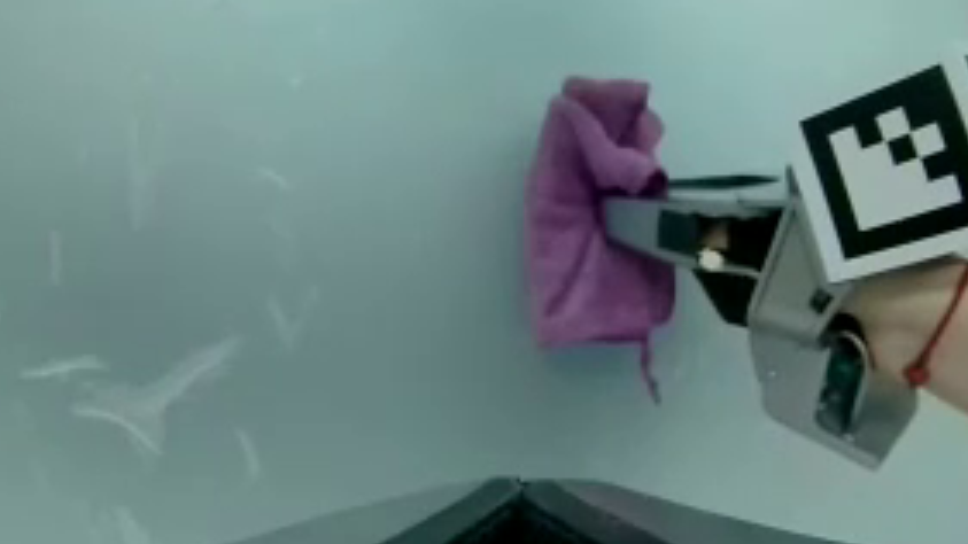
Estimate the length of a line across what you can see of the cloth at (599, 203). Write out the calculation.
Actual size ≈ 13.5 cm
Edge pixels: (599, 84), (599, 342)
Size in pixels = 342 − 84 = 258 px
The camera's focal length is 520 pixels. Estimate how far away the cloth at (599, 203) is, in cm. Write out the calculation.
Depth = focal length × actual size ÷ size in pixels = 520 × 13.5 ÷ 258 = 27.2 cm
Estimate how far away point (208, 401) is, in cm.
27.3
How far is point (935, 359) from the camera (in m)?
0.157
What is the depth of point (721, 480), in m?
0.316
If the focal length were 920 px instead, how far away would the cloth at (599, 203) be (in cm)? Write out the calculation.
Depth = focal length × actual size ÷ size in pixels = 920 × 13.5 ÷ 258 = 48.1 cm
